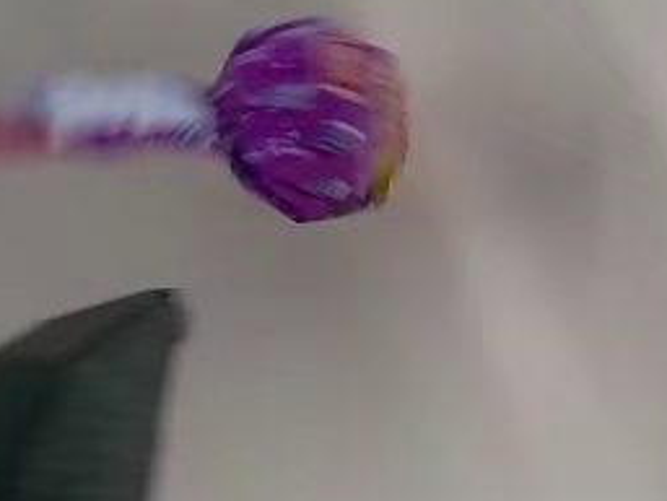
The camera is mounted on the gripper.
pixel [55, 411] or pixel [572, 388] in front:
Pixel [55, 411].
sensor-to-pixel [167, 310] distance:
10 cm.
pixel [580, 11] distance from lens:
15 cm.
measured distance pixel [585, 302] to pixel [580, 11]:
4 cm.
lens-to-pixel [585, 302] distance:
14 cm.
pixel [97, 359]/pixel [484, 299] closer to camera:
Pixel [97, 359].
